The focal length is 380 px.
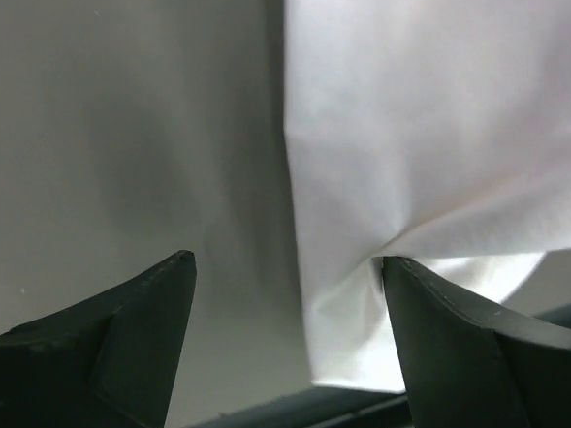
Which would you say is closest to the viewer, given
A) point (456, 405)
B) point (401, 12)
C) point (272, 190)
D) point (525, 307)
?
point (456, 405)

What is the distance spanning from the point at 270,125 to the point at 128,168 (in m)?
0.061

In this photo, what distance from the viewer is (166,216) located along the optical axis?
0.524 feet

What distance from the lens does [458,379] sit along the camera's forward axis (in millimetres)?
83

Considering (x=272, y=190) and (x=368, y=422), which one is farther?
(x=368, y=422)

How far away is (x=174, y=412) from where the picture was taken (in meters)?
0.183

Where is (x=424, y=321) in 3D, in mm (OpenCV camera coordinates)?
(38, 29, 104)

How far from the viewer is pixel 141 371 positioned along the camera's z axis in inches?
3.83

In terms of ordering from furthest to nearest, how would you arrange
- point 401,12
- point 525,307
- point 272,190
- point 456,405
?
1. point 525,307
2. point 272,190
3. point 401,12
4. point 456,405

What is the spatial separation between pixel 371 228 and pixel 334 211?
0.015m

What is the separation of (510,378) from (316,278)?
9.1cm

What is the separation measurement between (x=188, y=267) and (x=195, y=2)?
10.0 cm

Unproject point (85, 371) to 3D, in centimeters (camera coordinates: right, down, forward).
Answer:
(-3.8, 3.0, 7.2)

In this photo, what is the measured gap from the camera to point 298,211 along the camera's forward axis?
0.488ft

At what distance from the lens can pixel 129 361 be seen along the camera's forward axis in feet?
0.298

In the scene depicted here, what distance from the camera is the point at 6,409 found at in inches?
2.23

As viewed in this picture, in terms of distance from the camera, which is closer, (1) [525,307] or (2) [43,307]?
(2) [43,307]

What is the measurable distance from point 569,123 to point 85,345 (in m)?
0.171

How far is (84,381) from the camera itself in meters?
0.071

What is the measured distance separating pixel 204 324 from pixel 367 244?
0.276 ft

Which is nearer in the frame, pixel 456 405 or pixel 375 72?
pixel 456 405

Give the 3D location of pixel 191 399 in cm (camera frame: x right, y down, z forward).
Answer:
(-4.6, 9.0, 18.3)

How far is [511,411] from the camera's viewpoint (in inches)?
2.54
